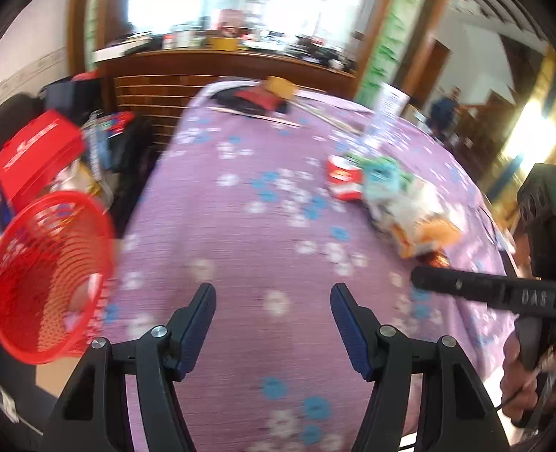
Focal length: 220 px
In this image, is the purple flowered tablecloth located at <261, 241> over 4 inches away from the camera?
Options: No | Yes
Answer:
Yes
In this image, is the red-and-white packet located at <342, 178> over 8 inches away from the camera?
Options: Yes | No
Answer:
Yes
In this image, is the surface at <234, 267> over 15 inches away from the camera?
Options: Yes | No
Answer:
No
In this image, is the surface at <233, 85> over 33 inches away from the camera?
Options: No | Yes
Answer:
No
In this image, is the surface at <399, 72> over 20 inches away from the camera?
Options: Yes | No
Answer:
Yes
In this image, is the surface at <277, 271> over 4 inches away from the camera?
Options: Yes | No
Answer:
Yes
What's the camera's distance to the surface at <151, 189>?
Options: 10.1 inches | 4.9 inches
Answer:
10.1 inches
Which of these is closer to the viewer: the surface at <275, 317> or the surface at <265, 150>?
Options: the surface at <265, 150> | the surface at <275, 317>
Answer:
the surface at <275, 317>
